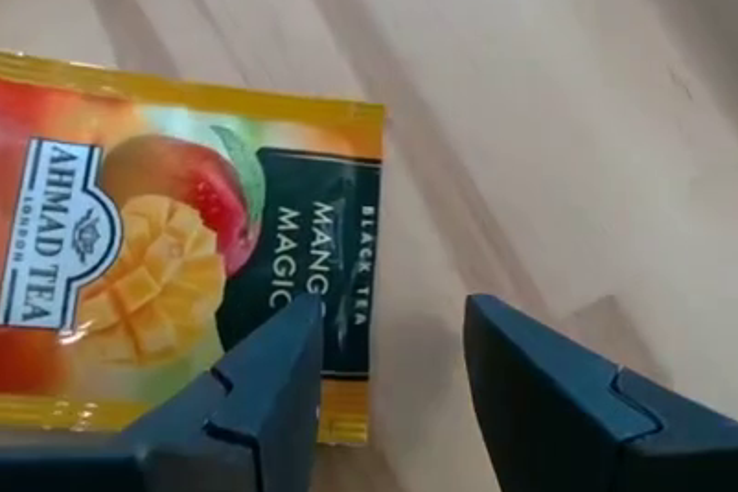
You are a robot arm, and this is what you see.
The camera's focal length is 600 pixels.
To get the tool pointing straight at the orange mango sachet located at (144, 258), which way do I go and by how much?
left 4.5 cm; up 1.3 cm
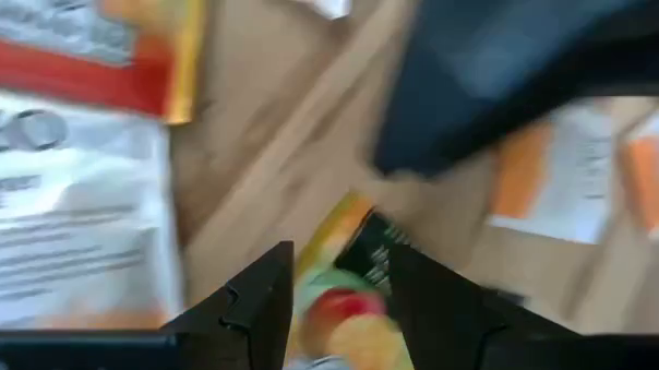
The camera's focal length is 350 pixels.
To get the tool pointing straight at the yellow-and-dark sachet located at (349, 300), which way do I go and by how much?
right 0.1 cm; down 1.8 cm
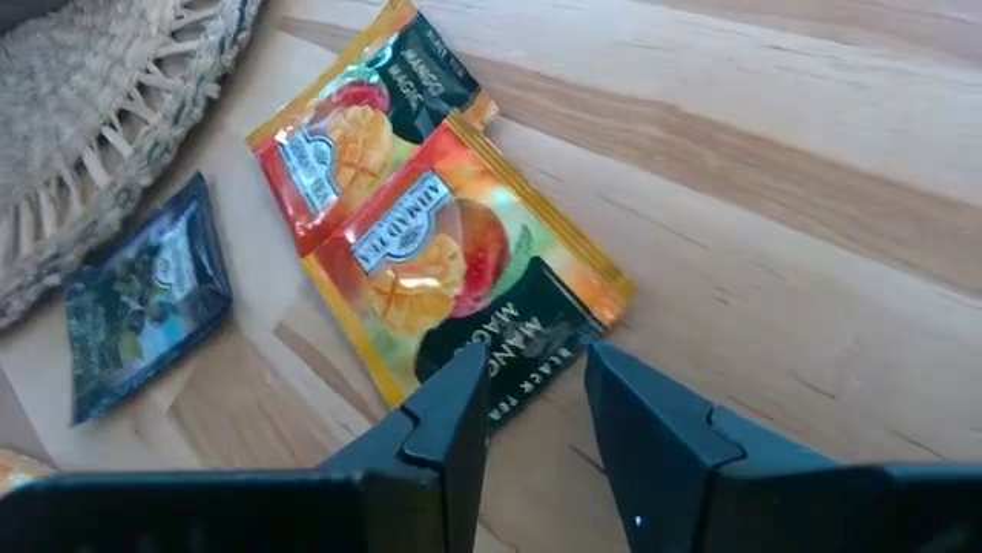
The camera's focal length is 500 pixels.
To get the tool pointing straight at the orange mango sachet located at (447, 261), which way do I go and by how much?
left 2.4 cm; up 1.4 cm
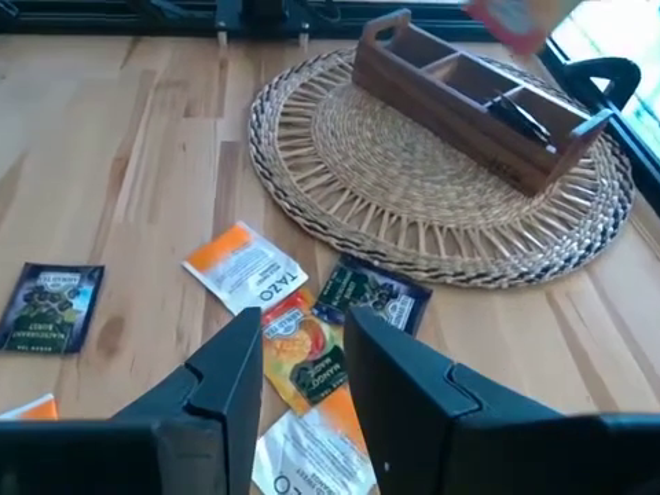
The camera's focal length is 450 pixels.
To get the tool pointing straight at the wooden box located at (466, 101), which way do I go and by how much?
right 17.5 cm; up 4.1 cm
